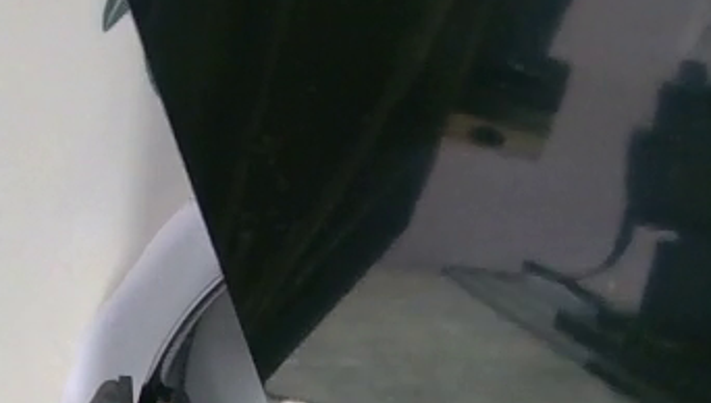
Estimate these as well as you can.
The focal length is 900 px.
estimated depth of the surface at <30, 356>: 0.168 metres.
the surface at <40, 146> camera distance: 0.162 metres.
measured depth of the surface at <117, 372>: 0.162 metres.
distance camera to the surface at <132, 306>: 0.163 metres.
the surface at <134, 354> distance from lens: 0.162 metres.
